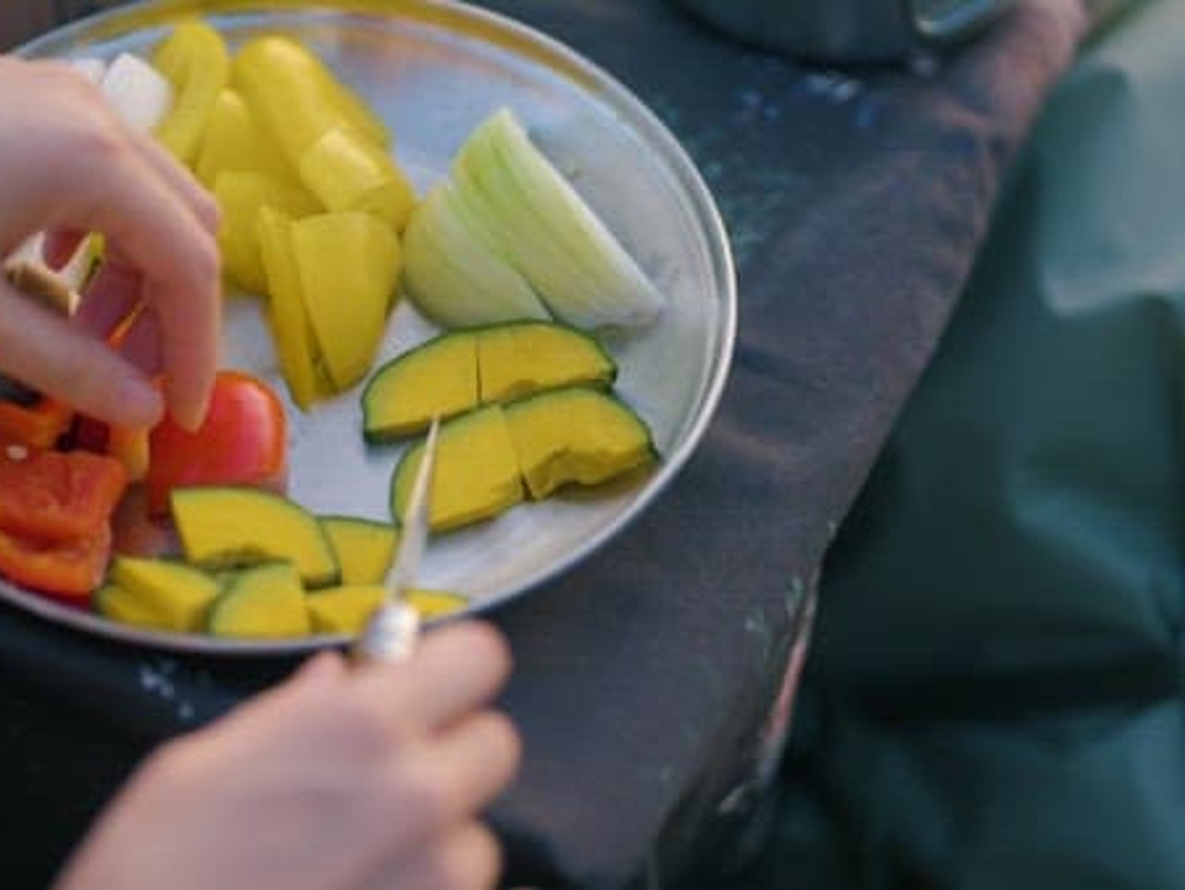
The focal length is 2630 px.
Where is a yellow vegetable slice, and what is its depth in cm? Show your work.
Pixel: (290, 314)
Edge pixels: (267, 209), (309, 406)
Apparent size = sqrt((309 - 267)^2 + (406 - 209)^2) = 201 px
True size: about 5.6 cm
Depth = focal length * true size / apparent size = 2630 * 5.6 / 201 = 73.3 cm
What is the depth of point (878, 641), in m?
0.912
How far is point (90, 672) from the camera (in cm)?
65.7
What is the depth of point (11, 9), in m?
0.804
